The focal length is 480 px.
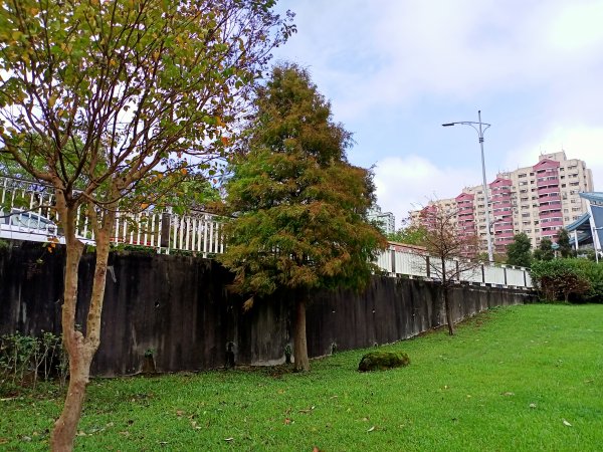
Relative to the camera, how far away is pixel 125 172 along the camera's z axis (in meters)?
4.16

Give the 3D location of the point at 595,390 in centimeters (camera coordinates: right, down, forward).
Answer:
(386, 216, 627)

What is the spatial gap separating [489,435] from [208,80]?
4.17m

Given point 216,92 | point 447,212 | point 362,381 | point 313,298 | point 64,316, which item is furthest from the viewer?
point 447,212

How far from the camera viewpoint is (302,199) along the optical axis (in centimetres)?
896

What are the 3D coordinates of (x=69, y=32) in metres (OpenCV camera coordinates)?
(-1.46, -1.22, 3.00)

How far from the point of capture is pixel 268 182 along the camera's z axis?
8.91 meters

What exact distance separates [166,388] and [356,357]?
5.07m

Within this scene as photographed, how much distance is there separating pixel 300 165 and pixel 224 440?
550 centimetres

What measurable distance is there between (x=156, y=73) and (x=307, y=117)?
19.7ft

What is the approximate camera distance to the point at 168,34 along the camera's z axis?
3463 millimetres

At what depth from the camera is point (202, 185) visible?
16.9 feet

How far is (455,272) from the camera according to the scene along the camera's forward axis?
1412 centimetres

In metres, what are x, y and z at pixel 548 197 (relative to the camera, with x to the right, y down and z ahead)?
(37.70, -4.38, 72.94)

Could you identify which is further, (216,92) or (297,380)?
(297,380)

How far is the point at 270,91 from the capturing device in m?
9.83

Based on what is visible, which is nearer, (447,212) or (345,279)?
(345,279)

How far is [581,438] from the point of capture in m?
4.41

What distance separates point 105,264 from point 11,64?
59.8 inches

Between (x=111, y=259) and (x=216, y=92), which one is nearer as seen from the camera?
(x=216, y=92)

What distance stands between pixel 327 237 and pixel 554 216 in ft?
253

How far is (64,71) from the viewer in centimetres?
319

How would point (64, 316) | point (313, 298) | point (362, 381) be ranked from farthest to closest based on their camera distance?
1. point (313, 298)
2. point (362, 381)
3. point (64, 316)
